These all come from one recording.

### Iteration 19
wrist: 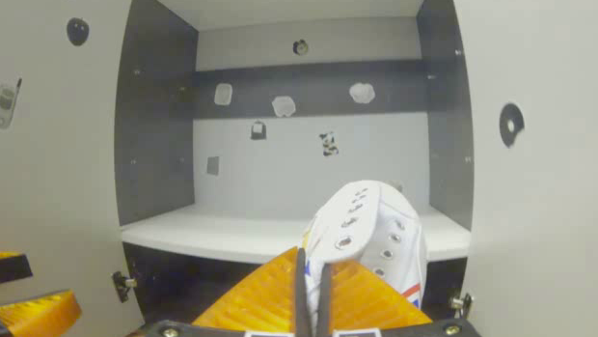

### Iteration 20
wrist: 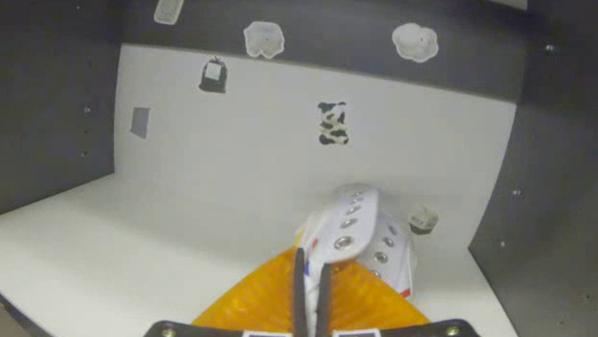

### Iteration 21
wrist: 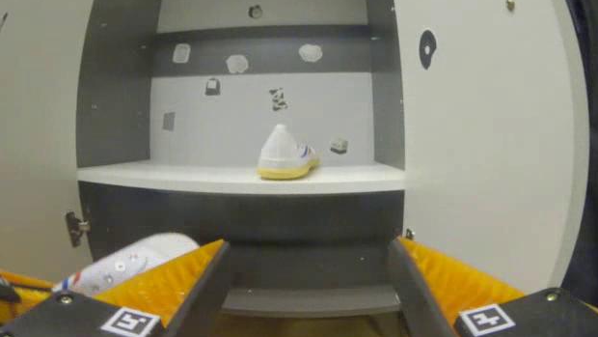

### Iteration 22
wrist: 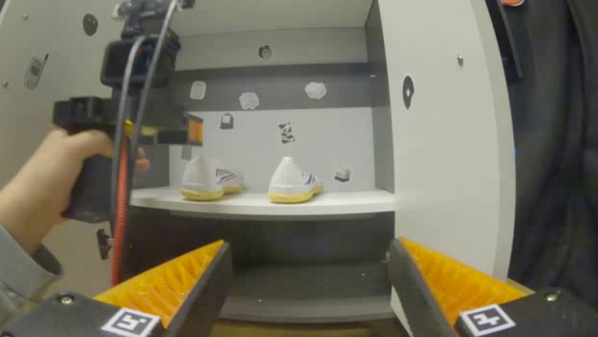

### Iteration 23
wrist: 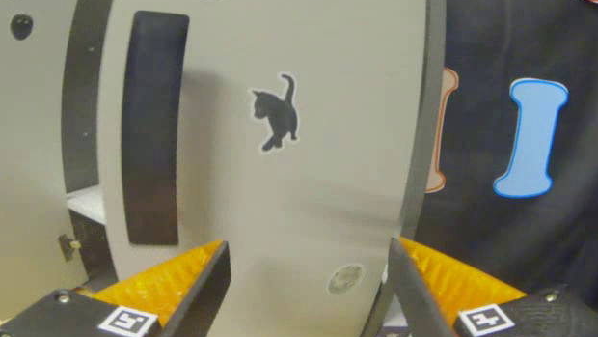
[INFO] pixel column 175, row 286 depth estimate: 4 inches
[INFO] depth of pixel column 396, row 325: 6 inches
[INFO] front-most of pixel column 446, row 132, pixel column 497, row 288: Pixel column 497, row 288
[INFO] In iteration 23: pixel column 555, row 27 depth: 8 inches
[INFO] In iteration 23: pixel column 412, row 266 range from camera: 5 inches
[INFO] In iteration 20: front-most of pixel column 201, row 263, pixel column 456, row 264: Pixel column 201, row 263
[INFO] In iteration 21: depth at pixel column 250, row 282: 18 inches
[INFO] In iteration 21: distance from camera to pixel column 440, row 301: 4 inches
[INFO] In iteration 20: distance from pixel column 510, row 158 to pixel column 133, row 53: 19 inches
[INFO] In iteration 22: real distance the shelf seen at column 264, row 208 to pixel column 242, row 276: 9 inches
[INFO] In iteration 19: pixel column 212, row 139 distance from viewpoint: 26 inches
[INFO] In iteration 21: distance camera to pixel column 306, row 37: 24 inches
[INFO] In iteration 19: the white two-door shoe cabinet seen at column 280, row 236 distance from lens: 18 inches
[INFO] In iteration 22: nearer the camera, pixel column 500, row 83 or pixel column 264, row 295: Pixel column 500, row 83
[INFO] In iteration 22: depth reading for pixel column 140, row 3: 11 inches
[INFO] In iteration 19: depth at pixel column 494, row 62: 9 inches
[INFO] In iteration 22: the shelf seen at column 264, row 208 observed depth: 18 inches
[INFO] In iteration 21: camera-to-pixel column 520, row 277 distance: 6 inches
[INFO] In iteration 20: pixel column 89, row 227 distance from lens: 11 inches
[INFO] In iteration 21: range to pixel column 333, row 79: 25 inches
